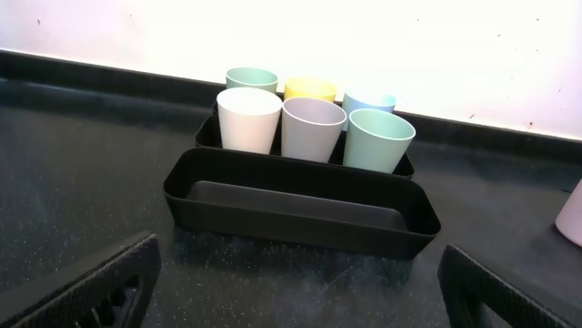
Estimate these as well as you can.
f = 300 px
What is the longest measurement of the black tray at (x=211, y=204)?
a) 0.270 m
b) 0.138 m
a) 0.270 m

